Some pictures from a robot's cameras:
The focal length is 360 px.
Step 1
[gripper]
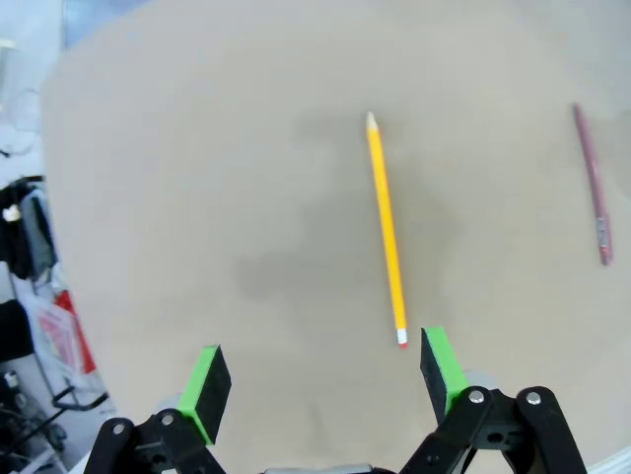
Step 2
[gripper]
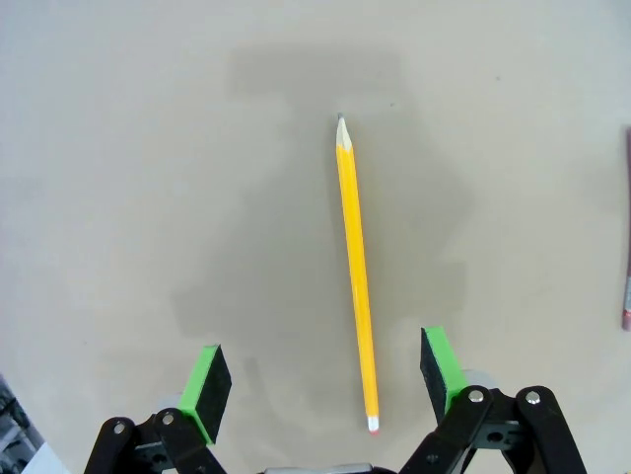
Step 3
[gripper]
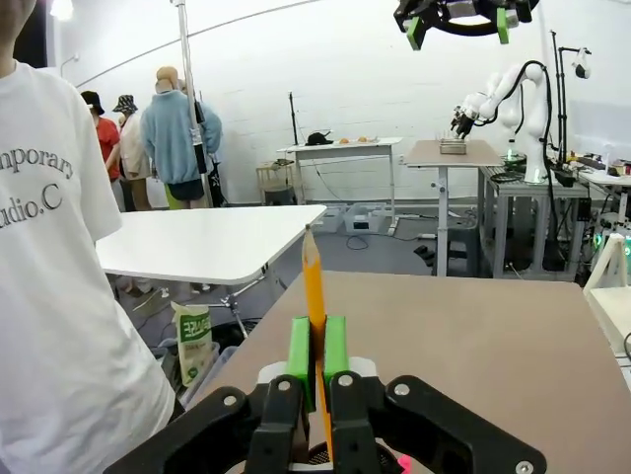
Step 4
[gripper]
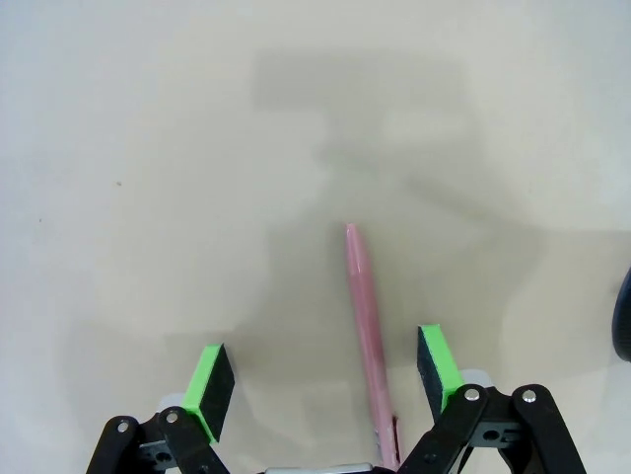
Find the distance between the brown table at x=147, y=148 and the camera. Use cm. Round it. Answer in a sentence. From the viewpoint of this photo, the brown table at x=147, y=148 is 13 cm away.
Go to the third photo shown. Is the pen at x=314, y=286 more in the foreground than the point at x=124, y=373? Yes.
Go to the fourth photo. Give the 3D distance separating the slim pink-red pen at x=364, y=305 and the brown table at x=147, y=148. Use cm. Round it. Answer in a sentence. The distance of the slim pink-red pen at x=364, y=305 from the brown table at x=147, y=148 is about 11 cm.
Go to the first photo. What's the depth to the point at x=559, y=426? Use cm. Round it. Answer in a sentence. The camera is separated from the point at x=559, y=426 by 7 cm.
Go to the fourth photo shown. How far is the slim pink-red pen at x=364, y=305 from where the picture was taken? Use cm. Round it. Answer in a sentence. In camera coordinates, the slim pink-red pen at x=364, y=305 has a depth of 14 cm.
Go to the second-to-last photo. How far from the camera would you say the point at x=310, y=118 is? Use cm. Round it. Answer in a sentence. The point at x=310, y=118 lies at roughly 426 cm from the camera.
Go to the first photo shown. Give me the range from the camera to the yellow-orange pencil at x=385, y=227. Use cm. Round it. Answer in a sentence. From the lens, the yellow-orange pencil at x=385, y=227 is about 26 cm away.
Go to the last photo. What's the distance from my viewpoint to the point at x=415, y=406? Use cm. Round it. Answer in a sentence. Seen from the camera, the point at x=415, y=406 lies at a depth of 16 cm.
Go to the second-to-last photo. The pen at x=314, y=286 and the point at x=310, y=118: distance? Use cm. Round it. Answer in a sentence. The distance from the pen at x=314, y=286 to the point at x=310, y=118 is 440 cm.
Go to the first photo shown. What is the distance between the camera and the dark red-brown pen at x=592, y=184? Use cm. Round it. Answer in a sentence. Measured from the camera, the dark red-brown pen at x=592, y=184 is 23 cm away.
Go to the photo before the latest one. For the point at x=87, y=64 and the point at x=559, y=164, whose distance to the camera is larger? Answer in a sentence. Between the point at x=87, y=64 and the point at x=559, y=164, the more distant from the lens is the point at x=87, y=64.
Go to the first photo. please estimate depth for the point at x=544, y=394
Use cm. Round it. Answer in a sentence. In camera coordinates, the point at x=544, y=394 has a depth of 9 cm.
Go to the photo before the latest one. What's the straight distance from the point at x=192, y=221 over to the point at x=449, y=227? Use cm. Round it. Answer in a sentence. A straight line from the point at x=192, y=221 to the point at x=449, y=227 would be 170 cm long.
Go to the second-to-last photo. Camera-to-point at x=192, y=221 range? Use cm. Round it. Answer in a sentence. Relative to the camera, the point at x=192, y=221 sits at a depth of 130 cm.
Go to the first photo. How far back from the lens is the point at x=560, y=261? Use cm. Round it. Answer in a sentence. Looking through the camera, the point at x=560, y=261 is about 25 cm away.
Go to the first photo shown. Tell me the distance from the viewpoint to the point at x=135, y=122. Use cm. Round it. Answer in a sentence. The point at x=135, y=122 is at a depth of 28 cm.
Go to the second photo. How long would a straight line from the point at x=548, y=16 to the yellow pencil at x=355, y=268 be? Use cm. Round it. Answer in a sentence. A string stretched from the point at x=548, y=16 to the yellow pencil at x=355, y=268 would measure 17 cm.
